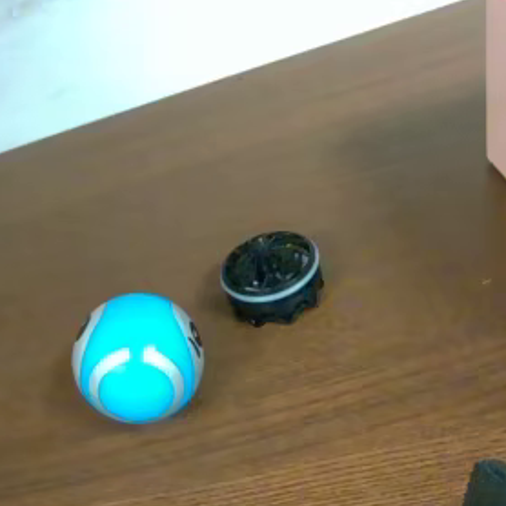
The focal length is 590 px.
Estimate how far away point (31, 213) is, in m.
0.491
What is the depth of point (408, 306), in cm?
28.6
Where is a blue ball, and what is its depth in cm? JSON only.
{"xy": [137, 359], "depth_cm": 25.0}
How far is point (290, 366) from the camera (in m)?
0.283
